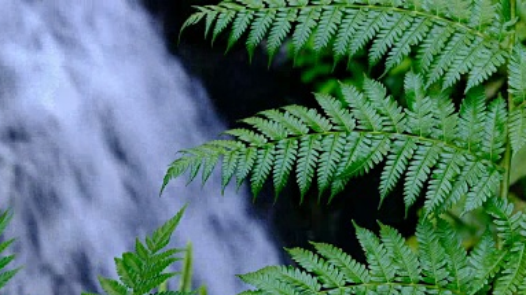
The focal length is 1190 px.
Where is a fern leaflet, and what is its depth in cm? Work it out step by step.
Pixel: (366, 146)
Opposite edges: (170, 165), (503, 143)
Size in pixels = √((503 - 170)² + (165 - 143)²) = 334 px
Actual size ≈ 23.0 cm
Depth = focal length × actual size / size in pixels = 1190 × 23.0 / 334 = 81.9 cm
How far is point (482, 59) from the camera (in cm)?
82.9
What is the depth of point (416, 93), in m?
0.829
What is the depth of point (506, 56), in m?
0.835
